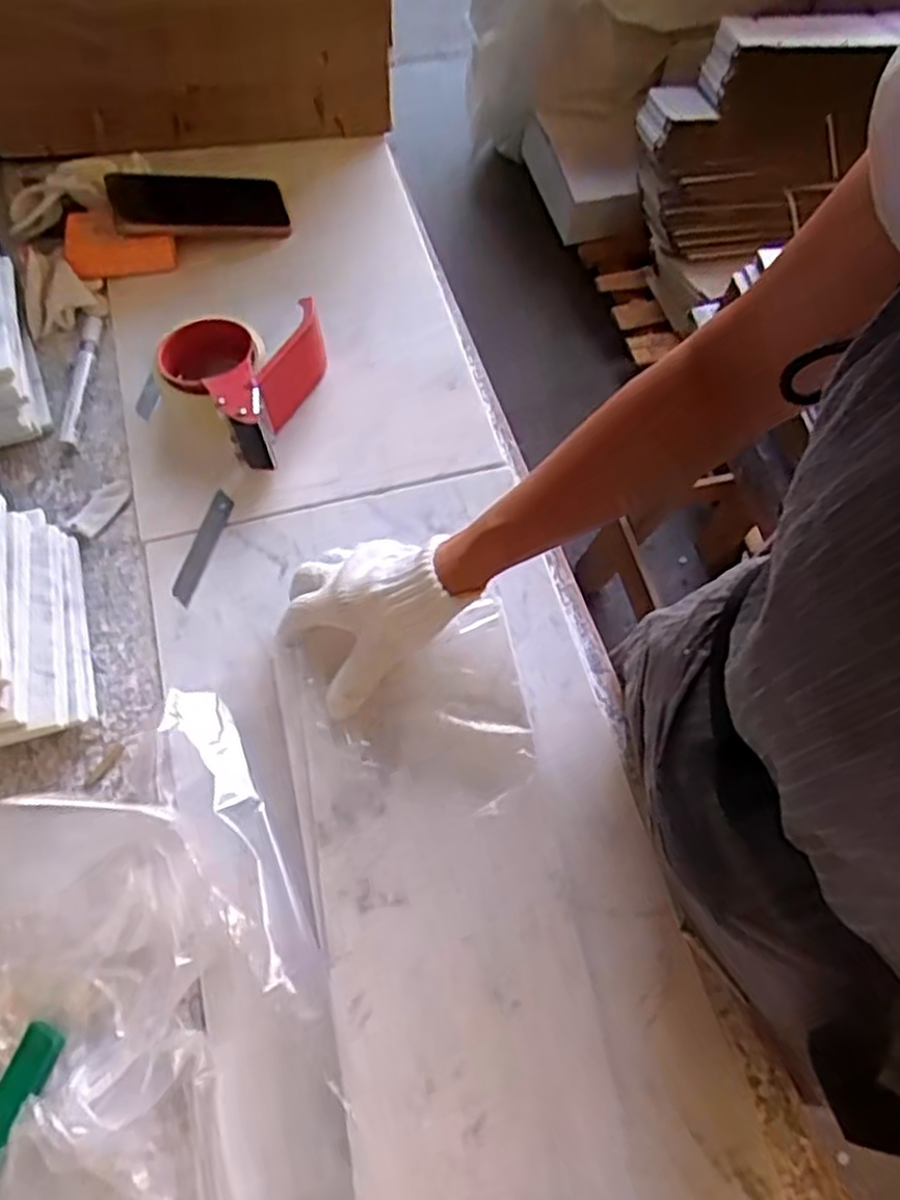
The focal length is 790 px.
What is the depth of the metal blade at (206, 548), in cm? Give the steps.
Opposite edges: (227, 495), (177, 601)
True span ≈ 9.1 cm
Span in pixels = √((227 - 177)² + (601 - 495)²) = 117 px
Distance = focal length · true span / span in pixels = 790 · 9.1 / 117 = 61.4 cm
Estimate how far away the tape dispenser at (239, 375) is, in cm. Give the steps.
Opposite edges: (311, 297), (253, 469)
True span ≈ 14.7 cm
Span in pixels = √((311 - 253)² + (469 - 297)²) = 182 px
Distance = focal length · true span / span in pixels = 790 · 14.7 / 182 = 63.8 cm
